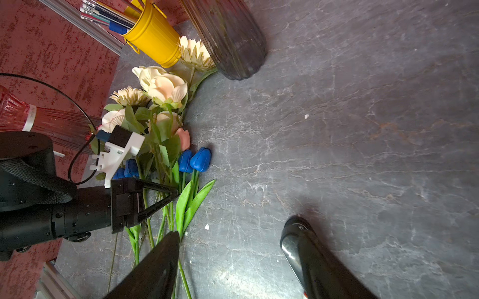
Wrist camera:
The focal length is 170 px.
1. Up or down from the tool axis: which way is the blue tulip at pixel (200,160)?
down
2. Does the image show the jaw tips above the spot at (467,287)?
yes
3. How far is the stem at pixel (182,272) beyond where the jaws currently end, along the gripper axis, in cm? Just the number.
11
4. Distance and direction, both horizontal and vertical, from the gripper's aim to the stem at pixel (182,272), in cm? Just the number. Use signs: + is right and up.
-10, -23
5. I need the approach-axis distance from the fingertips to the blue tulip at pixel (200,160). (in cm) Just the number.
20
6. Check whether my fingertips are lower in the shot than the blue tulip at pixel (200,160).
yes
